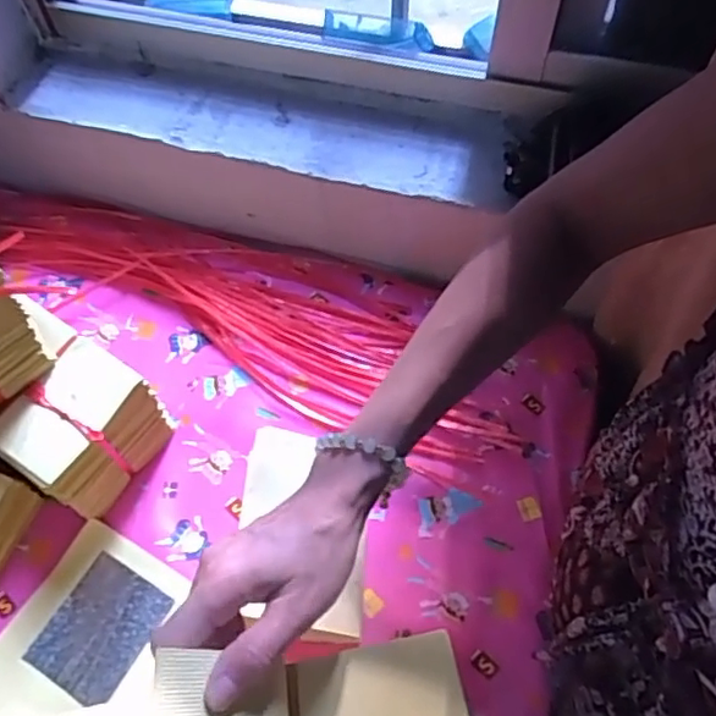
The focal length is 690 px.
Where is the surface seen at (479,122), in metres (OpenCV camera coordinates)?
(0.123, -0.243, 0.701)

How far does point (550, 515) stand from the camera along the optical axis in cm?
65.8

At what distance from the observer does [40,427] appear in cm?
56.6

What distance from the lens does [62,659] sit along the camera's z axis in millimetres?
597

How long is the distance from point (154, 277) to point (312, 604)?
511 mm

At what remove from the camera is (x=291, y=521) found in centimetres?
37.3

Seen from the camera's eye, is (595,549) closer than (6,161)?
Yes

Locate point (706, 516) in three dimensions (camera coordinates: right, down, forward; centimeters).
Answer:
(15.1, 6.8, 31.2)

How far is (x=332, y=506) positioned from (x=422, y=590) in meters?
0.287

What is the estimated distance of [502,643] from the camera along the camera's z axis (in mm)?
605

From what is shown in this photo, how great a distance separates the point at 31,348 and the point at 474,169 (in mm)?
448

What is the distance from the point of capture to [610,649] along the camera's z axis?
17.52 inches

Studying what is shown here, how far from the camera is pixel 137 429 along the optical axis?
63.7cm

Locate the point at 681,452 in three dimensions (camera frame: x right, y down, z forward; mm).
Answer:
(150, 43, 332)

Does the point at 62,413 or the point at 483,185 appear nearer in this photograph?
the point at 62,413

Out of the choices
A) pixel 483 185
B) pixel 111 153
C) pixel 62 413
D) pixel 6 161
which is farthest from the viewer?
pixel 6 161

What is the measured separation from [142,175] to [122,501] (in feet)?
1.222

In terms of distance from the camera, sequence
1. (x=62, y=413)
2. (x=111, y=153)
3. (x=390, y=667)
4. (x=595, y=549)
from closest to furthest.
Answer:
(x=390, y=667)
(x=595, y=549)
(x=62, y=413)
(x=111, y=153)

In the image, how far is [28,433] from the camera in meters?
0.562

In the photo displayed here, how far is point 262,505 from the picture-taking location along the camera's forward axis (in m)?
0.601

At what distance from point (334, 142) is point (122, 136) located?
23.6cm

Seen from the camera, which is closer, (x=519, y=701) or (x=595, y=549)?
(x=595, y=549)

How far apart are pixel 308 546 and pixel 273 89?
0.549 meters
